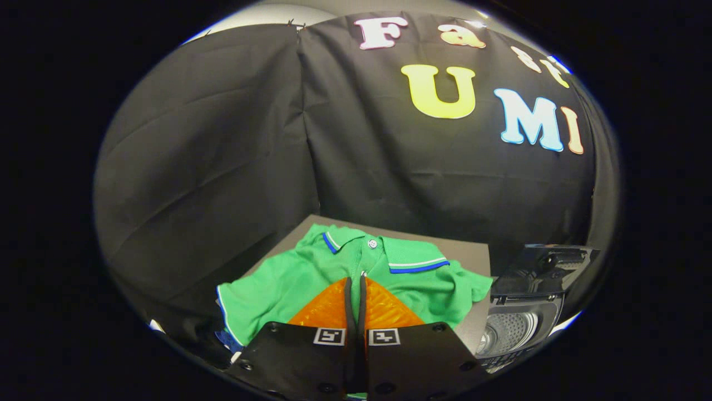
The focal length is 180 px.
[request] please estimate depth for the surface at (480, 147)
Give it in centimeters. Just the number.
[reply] 59.4
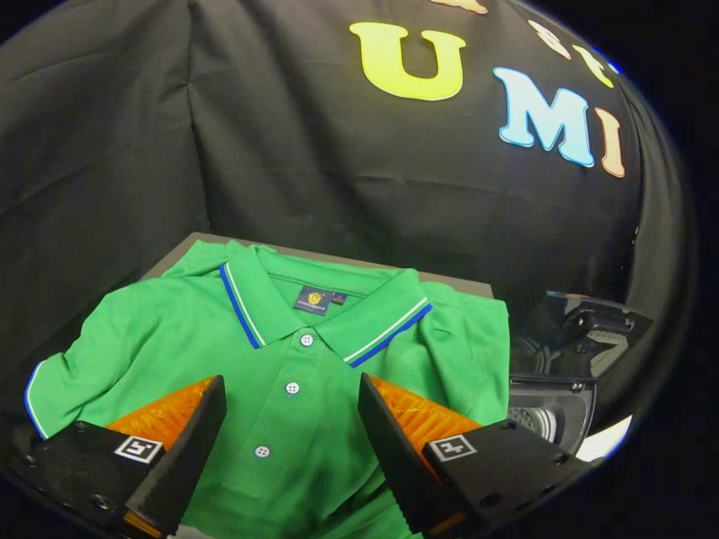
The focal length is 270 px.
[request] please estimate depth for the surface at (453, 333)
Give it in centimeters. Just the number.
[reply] 21.6
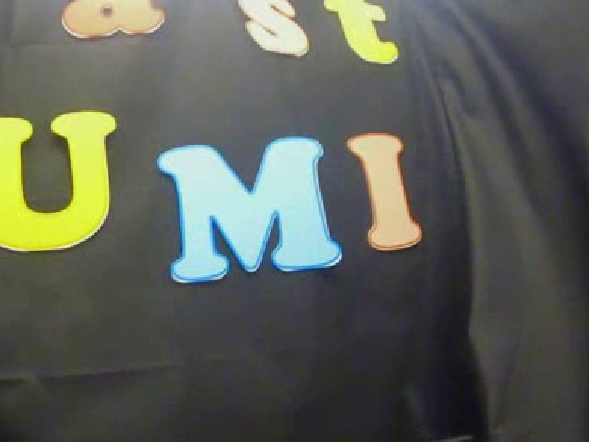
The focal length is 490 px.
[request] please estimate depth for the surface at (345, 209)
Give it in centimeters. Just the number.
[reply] 108.9
